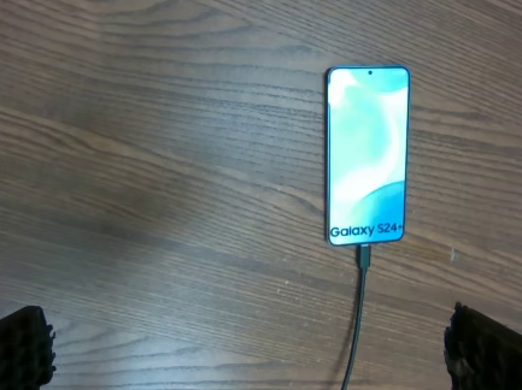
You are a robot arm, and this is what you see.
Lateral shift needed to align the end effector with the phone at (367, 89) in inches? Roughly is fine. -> It comes to 4 in to the right.
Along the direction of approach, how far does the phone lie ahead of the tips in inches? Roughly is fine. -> Still 11 in.
